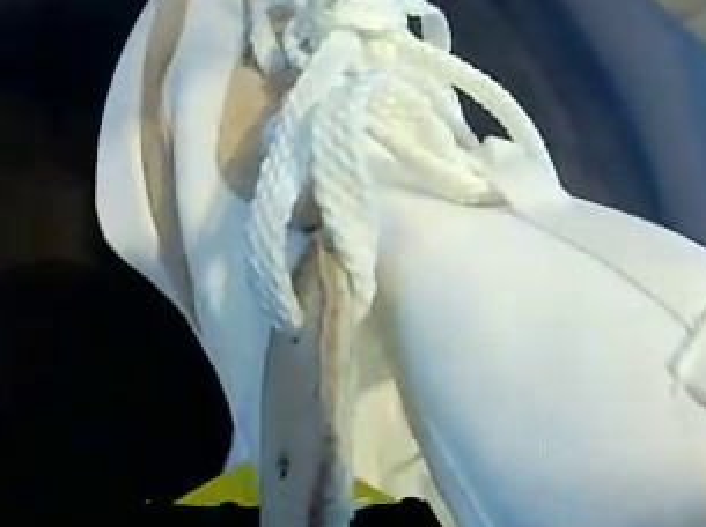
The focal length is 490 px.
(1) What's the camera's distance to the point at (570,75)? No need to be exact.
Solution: Approx. 31 cm.
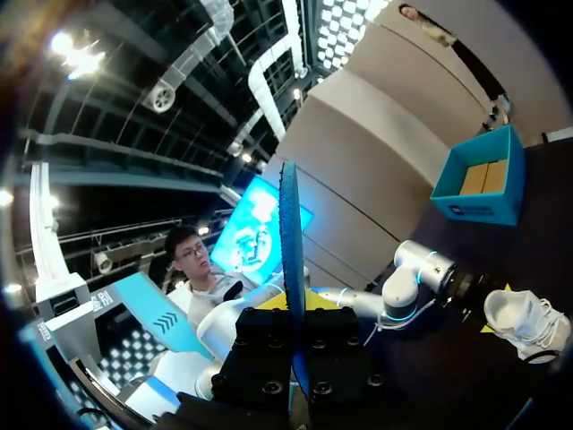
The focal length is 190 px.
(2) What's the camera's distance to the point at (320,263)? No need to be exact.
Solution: Approx. 214 cm.
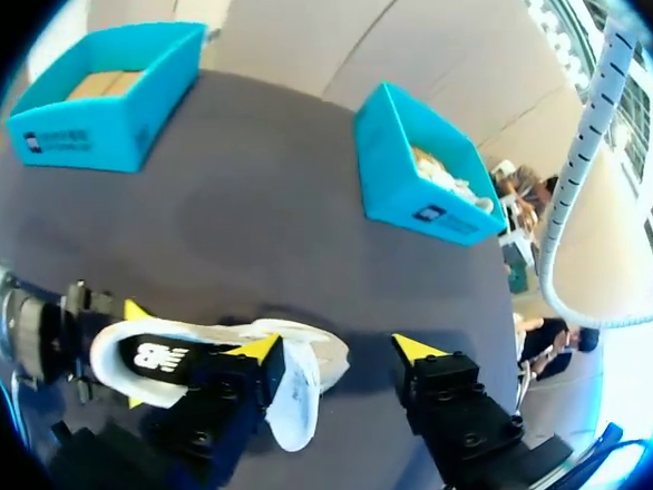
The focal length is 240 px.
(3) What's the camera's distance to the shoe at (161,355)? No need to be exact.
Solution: Approx. 18 cm.
